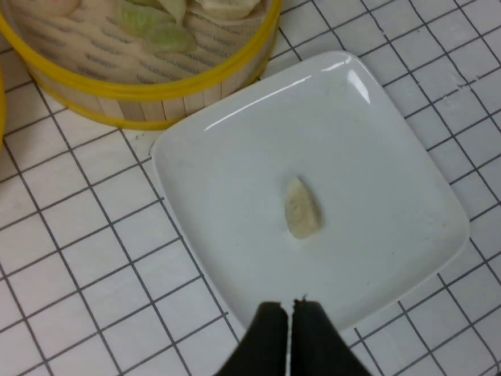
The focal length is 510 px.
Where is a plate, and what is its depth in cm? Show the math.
Pixel: (311, 125)
Opposite edges: (246, 88), (373, 311)
Size in pixels = sqrt((373 - 246)^2 + (311 - 88)^2) = 257 px
Physical size: about 23.5 cm
Distance = focal length * physical size / size in pixels = 510 * 23.5 / 257 = 46.6 cm
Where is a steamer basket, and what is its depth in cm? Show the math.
Pixel: (134, 90)
Opposite edges: (27, 64), (265, 64)
Size in pixels = 265 - 27 = 238 px
Physical size: about 20.5 cm
Distance = focal length * physical size / size in pixels = 510 * 20.5 / 238 = 43.9 cm
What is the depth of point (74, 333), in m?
0.43
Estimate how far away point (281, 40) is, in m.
0.53
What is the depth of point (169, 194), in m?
0.45
